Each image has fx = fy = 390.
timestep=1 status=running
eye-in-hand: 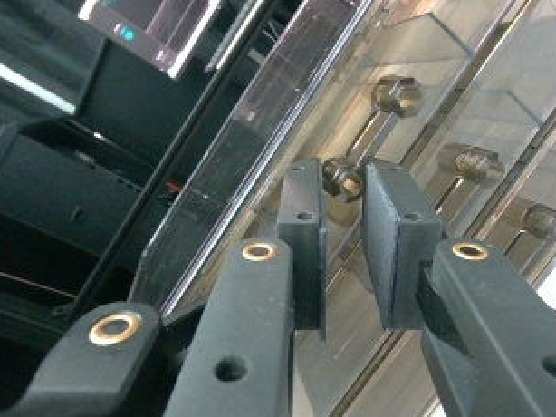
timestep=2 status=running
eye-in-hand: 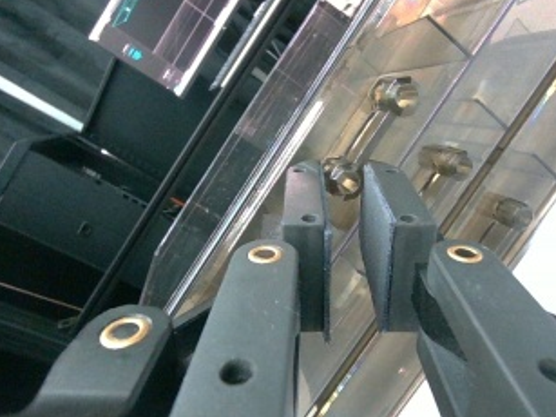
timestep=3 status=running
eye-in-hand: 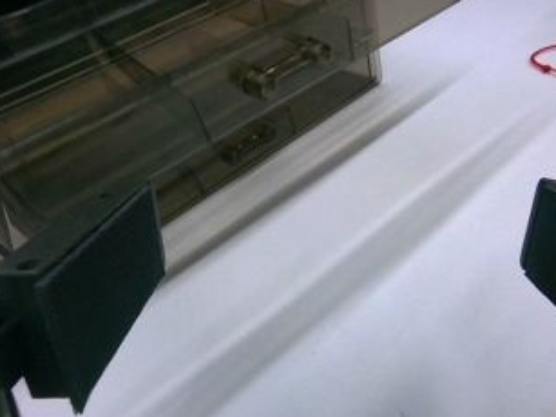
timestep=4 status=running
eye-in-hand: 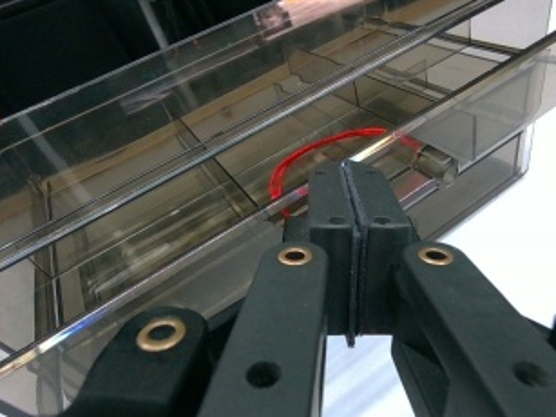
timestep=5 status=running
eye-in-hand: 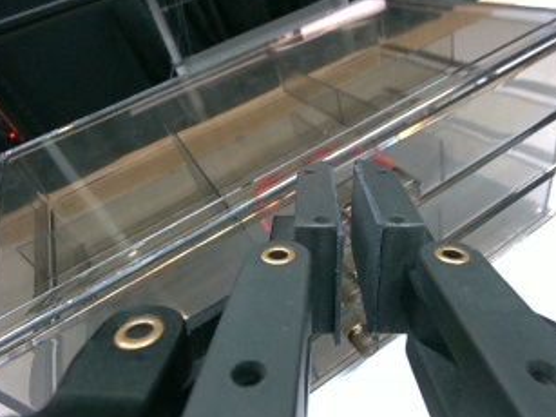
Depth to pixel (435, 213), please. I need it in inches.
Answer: 5.9
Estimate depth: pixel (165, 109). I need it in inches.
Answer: 8.2
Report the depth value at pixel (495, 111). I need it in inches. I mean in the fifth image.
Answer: 5.4
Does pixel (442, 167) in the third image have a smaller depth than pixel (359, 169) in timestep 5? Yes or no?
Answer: No
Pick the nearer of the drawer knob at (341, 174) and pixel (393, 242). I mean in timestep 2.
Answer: pixel (393, 242)
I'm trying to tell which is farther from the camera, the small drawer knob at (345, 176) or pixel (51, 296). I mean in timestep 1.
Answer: pixel (51, 296)
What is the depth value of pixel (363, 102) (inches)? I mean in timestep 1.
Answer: 3.8
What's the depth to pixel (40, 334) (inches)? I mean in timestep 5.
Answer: 4.0
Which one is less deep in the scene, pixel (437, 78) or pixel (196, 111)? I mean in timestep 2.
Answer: pixel (437, 78)
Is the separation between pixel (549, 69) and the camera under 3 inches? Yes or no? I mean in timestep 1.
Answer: No
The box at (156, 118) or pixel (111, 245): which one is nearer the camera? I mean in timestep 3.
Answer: pixel (111, 245)
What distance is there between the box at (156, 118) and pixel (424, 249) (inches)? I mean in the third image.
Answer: 4.8
